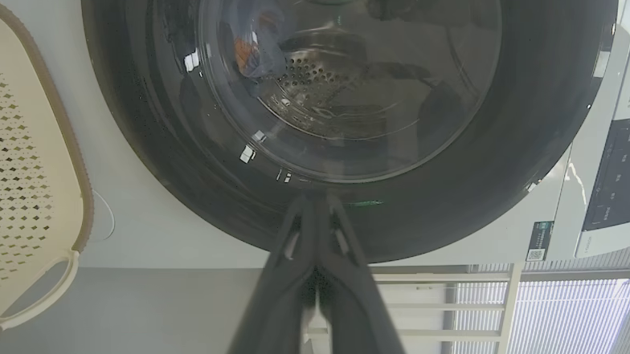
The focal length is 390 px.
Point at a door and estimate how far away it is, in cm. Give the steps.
Location: (536, 54)
Edge pixels: (95, 58), (595, 58)
Apparent span = 595 - 95 = 500 px
Real span ≈ 46.3 cm
Distance from the camera = focal length * real span / apparent span = 390 * 46.3 / 500 = 36.1 cm
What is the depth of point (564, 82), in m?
0.354
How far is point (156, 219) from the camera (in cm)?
52.6
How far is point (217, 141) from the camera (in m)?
0.426
